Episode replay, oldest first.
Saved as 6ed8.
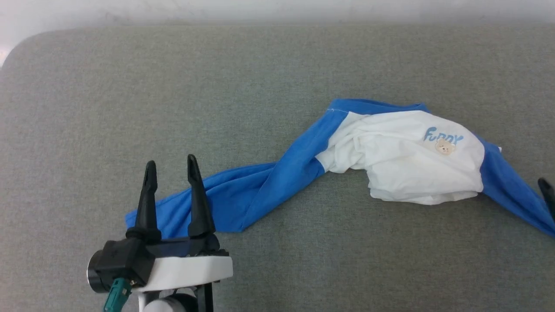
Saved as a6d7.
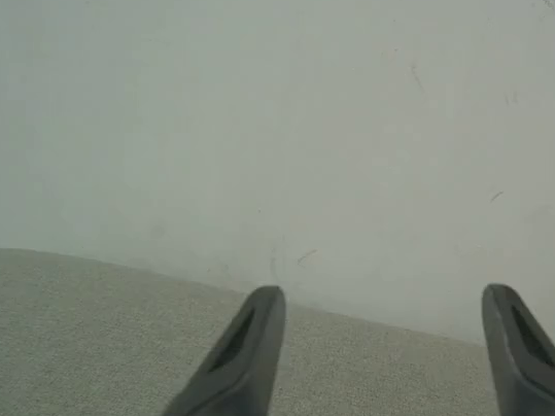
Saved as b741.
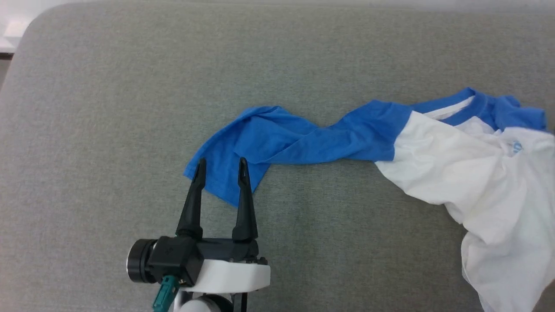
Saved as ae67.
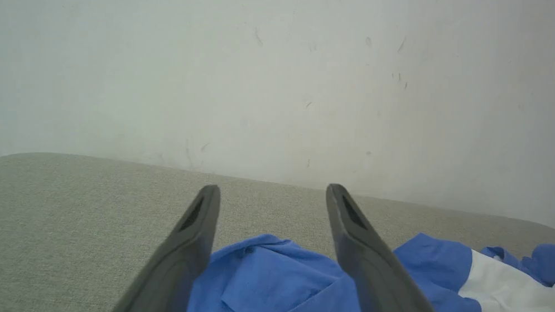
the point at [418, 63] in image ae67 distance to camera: 50.3 centimeters
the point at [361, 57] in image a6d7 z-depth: 51.3 centimeters
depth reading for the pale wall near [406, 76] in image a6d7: 50.5 centimeters
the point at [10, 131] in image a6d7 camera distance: 64.5 centimeters
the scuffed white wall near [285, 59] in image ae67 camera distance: 50.2 centimeters
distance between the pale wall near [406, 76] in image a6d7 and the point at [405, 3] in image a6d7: 6.9 centimeters
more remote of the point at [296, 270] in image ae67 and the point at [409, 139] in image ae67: the point at [409, 139] in image ae67
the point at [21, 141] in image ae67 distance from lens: 56.6 centimeters
